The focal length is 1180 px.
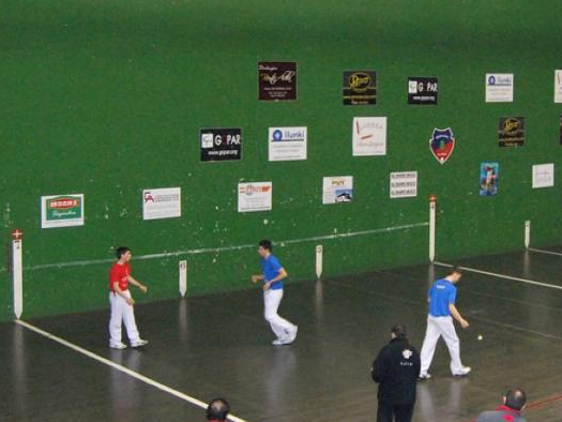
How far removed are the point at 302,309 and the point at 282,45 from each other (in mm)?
4736

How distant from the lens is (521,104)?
24.0 m

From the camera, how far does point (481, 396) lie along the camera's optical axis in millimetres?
13439

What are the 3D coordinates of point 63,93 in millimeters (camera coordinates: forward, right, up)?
(18324, -3261, 1769)

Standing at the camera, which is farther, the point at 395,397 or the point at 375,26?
the point at 375,26

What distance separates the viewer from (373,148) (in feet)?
71.7

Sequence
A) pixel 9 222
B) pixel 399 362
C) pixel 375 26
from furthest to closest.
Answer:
1. pixel 375 26
2. pixel 9 222
3. pixel 399 362

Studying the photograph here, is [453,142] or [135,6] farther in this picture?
[453,142]

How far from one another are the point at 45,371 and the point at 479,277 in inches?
350

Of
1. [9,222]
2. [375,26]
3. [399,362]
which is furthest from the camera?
[375,26]

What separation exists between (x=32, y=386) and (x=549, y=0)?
14.5m

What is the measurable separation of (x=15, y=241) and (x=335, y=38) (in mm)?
6778

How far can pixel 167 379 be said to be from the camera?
14.5 m

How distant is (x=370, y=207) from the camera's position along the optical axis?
21955mm

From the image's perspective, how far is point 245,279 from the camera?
20401mm

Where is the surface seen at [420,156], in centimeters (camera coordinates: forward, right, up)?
(2253, 267, 104)

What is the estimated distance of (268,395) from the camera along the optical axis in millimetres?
13725

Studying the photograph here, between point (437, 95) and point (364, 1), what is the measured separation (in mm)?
2491

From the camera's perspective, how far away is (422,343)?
52.6ft

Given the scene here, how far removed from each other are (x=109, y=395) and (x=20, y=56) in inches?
246

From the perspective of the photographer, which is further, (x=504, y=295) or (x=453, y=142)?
(x=453, y=142)

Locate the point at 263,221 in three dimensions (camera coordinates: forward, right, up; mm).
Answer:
(20515, -287, -177)

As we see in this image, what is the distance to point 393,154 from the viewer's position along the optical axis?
22.1 m
